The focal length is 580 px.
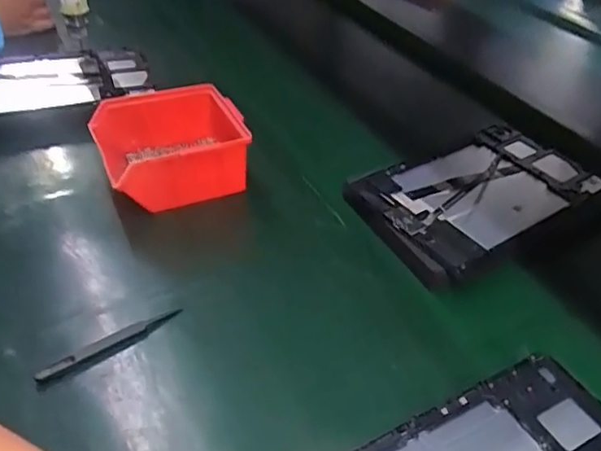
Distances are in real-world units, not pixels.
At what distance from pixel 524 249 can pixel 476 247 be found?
2.27 inches

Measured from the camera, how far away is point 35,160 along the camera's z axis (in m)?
0.616

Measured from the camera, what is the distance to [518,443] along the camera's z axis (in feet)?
1.179

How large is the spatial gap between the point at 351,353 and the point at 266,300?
0.092m

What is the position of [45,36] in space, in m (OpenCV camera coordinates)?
(-0.353, -0.263, 0.815)

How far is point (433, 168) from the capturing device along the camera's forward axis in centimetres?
60.2

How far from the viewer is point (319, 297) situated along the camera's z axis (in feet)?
1.787

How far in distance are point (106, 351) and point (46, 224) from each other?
6.90 inches

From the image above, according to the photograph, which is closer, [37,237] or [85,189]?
[37,237]

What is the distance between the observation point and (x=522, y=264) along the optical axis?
523mm

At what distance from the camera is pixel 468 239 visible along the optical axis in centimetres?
51.4

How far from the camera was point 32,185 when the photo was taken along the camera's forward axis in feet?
1.918

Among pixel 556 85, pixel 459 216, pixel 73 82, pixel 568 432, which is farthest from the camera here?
pixel 556 85

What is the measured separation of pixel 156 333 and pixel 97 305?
5.3cm

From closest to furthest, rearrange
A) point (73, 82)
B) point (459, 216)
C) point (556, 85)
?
1. point (459, 216)
2. point (73, 82)
3. point (556, 85)

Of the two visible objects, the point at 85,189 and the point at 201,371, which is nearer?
the point at 201,371

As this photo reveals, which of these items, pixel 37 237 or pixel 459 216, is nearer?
pixel 37 237

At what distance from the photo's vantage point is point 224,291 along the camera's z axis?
532 mm

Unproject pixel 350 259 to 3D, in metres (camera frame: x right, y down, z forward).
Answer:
(0.047, 0.032, 0.546)

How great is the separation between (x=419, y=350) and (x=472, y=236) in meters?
0.112

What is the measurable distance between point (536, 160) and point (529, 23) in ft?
2.981

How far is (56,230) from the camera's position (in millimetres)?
538

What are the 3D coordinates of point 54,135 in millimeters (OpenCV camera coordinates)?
(-265, -97, 634)
